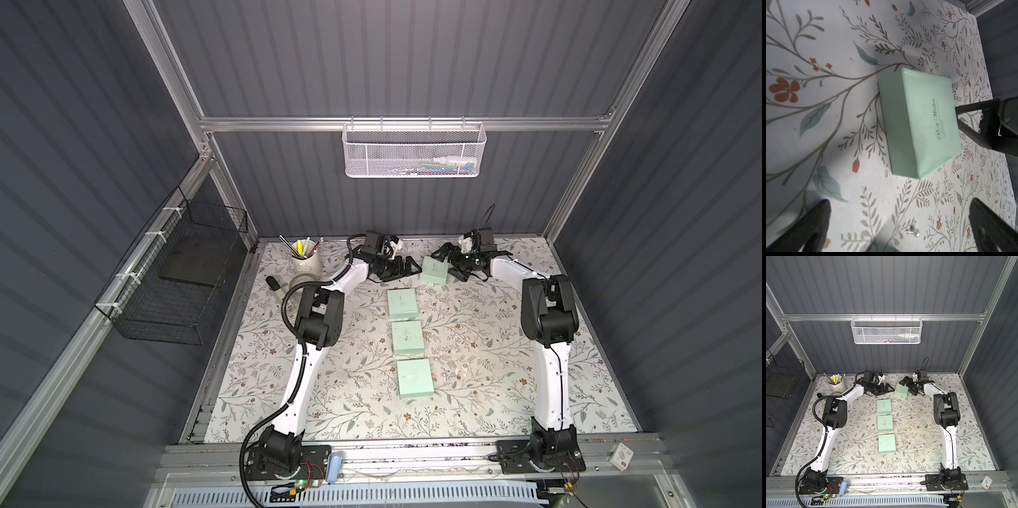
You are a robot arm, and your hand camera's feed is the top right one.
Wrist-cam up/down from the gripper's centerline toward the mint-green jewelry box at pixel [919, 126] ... Up.
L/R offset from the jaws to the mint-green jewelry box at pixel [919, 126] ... Right by 1.9 cm.
